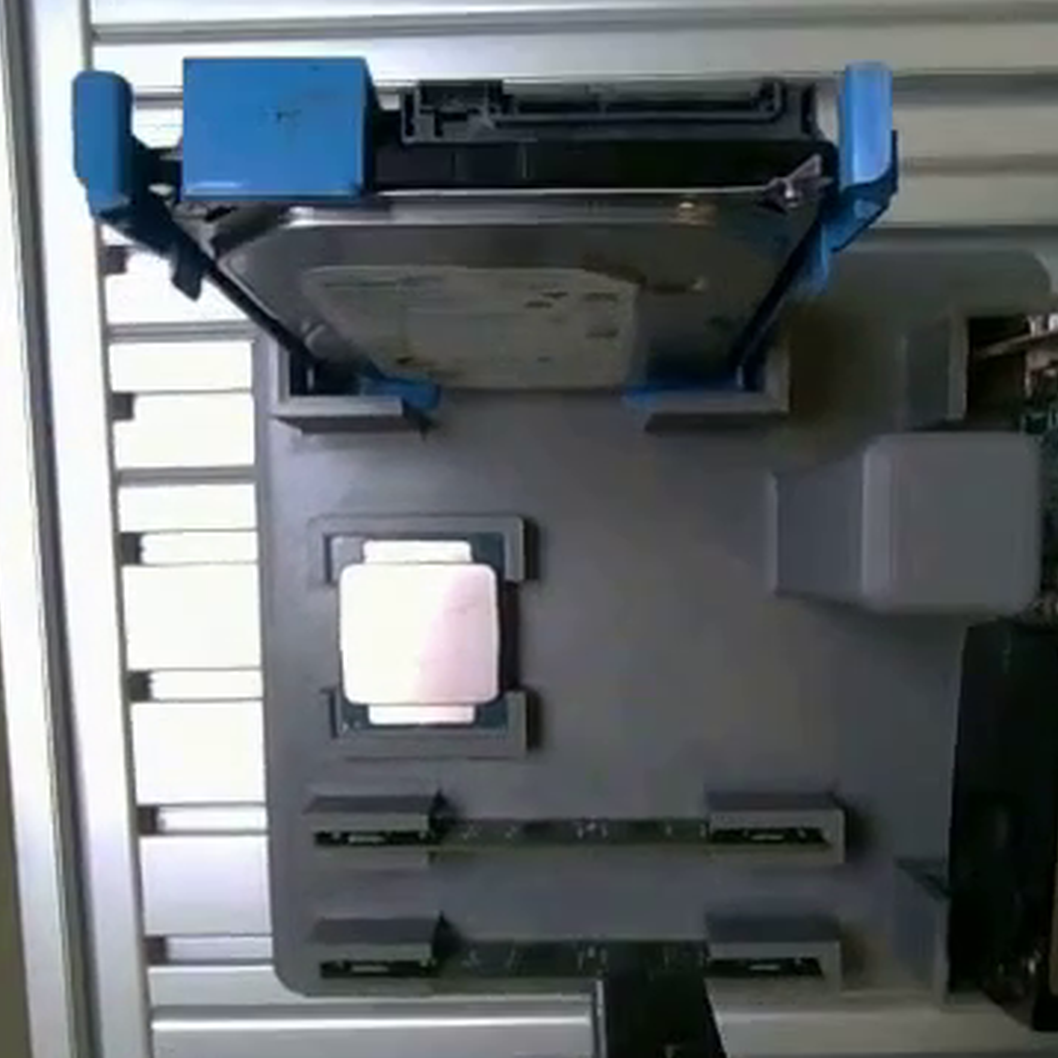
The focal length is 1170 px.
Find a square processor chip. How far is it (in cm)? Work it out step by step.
Position in the image: (421, 628)
Edges: (341, 642), (500, 642)
Apparent size = 500 - 341 = 159 px
Real size ≈ 4.3 cm
Depth = focal length · real size / apparent size = 1170 · 4.3 / 159 = 31.6 cm
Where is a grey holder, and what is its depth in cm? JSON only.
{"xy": [622, 628], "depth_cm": 32.7}
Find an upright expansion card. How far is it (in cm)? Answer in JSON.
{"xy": [1050, 707], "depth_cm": 25.8}
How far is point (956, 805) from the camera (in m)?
0.305
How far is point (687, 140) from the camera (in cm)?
16.7
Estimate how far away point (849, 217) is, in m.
0.172
